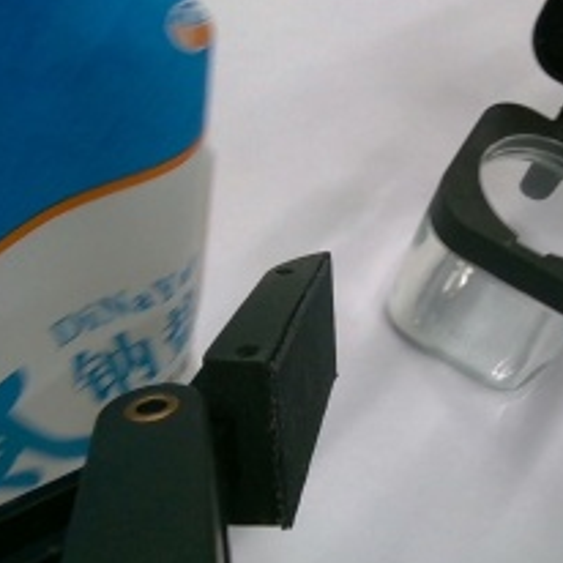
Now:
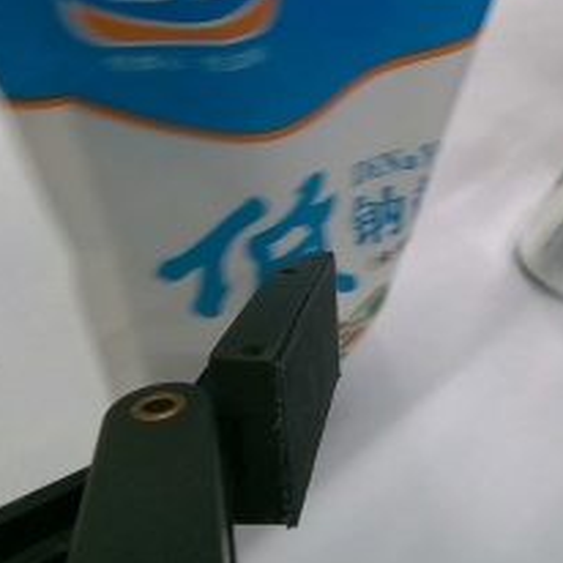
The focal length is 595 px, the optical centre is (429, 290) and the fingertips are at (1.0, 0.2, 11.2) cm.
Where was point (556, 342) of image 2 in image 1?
[433, 405]
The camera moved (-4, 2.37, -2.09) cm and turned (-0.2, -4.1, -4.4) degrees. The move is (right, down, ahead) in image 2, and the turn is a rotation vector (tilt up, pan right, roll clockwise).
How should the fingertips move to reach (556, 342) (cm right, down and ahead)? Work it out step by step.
Same point in image 1: (433, 405)
Lens distortion: small
With the camera's turn undone = (433, 405) rotated by (0.2, 4.1, 4.4) degrees = (467, 405)
Disparity in x = 467 − 556 = -89 px
Pixels from centre = 467 − 429 = 38 px
Depth = (focal length × move right − pixels from centre × move ahead) ÷ disparity = (595 × (-4) − 38 × (-2.09)) ÷ (-89) = (-2380 − (-79.42)) ÷ (-89) = -2300.58 ÷ (-89) = 25.8 cm
Right of the camera = (x − centre x) × depth ÷ focal length = (556 − 429) × 25.8 ÷ 595 = 5.5 cm
Down from the camera = (y − centre y) × depth ÷ focal length = (342 − 290) × 25.8 ÷ 595 = 2.3 cm
Offset = (right, down, depth) − fingertips = (5.5, 2.3, 25.8) − (1.0, 0.2, 11.2) = (4.5, 2.1, 14.6) cm
If I closed now, would that point be between the fingertips? no
